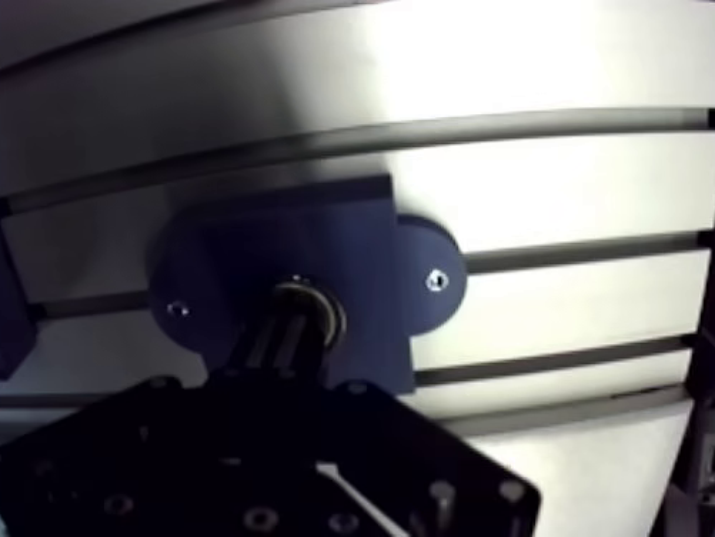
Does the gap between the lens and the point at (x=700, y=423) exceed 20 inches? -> Nope
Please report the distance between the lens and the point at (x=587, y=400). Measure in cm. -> Close to 22.6 centimetres.
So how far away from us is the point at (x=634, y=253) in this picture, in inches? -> Looks like 7.7 inches.
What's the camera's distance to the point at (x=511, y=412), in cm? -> Estimated at 22.9 centimetres.
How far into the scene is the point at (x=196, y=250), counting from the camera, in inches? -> The point at (x=196, y=250) sits about 6.8 inches away.
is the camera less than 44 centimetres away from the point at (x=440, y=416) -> Yep
